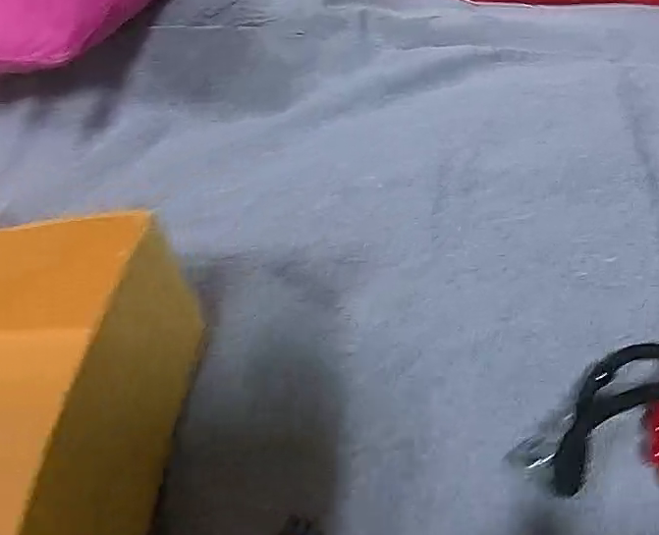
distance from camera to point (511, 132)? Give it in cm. about 31.7 cm
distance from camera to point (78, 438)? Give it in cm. about 15.7 cm
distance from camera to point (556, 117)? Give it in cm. about 32.2 cm
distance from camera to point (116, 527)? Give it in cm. about 16.8 cm
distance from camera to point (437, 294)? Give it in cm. about 23.4 cm
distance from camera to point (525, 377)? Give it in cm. about 19.5 cm
